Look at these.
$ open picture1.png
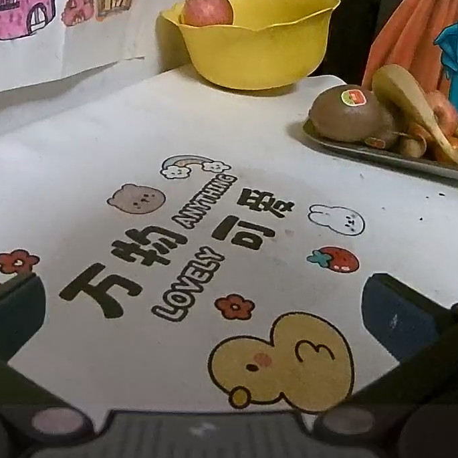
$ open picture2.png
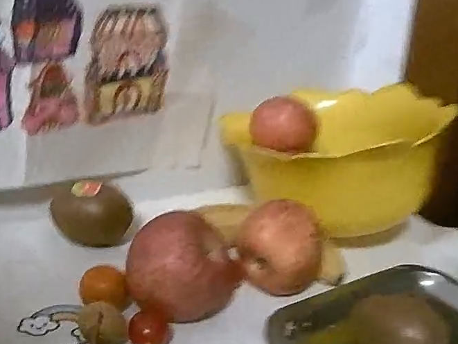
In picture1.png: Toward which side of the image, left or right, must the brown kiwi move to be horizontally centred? left
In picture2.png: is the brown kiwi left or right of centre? left
